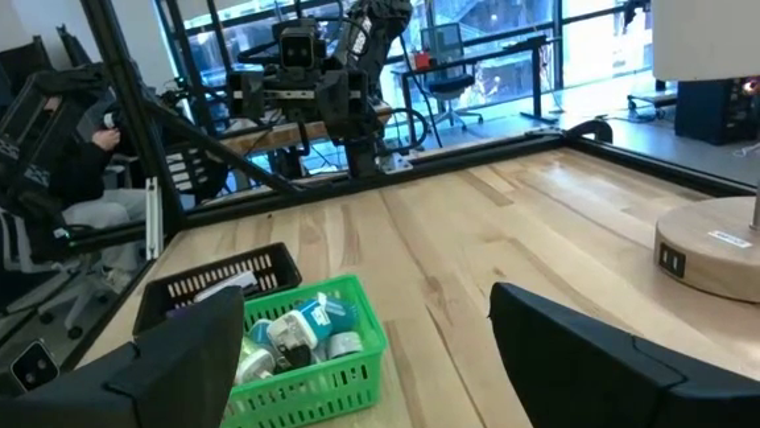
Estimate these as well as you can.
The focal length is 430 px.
[request] how far from the green basket seen at column 275, row 404 are the gripper tips right now
Answer in inches. Round it.
[reply] ~8 in
[request] how far from the lamp seen at column 709, row 233 are the gripper tips right now
Answer in inches. Round it.
[reply] ~16 in
